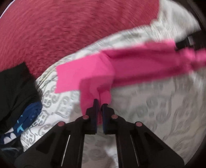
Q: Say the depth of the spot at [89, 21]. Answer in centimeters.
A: Estimated at 20.8 cm.
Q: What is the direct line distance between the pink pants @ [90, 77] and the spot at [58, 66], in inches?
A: Roughly 5.7 in in a straight line.
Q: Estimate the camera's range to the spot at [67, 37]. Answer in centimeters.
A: Its depth is about 21.4 cm.
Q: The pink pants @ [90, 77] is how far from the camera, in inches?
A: Depth: 7.6 in.
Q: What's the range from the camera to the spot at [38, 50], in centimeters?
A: Close to 18.7 cm.
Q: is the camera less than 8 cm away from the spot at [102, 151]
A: Nope.
